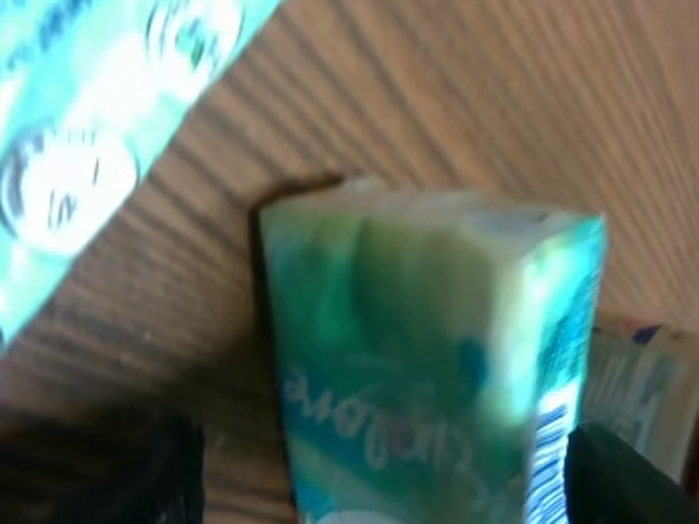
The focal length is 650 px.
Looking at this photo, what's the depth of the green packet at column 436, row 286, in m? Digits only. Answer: 0.089
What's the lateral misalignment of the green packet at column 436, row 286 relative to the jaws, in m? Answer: 0.005 to the right
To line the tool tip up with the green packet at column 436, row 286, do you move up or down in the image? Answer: up
